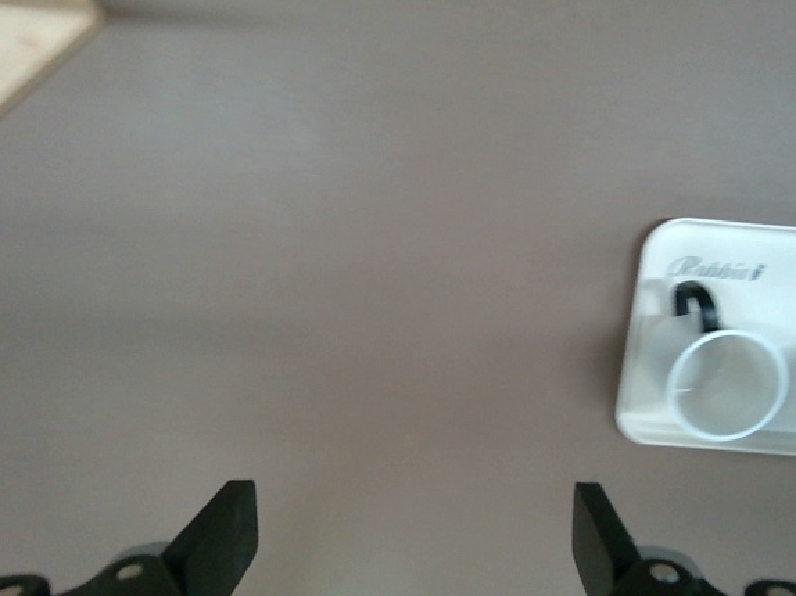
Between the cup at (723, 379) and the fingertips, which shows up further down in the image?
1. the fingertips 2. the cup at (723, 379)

1.

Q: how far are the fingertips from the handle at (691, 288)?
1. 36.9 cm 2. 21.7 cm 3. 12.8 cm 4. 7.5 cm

1.

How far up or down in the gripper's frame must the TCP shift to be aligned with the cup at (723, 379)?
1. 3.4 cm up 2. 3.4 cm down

2.

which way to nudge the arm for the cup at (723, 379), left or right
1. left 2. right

2.

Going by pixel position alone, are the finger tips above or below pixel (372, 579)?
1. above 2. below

1.

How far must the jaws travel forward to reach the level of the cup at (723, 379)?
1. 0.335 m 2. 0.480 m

1.

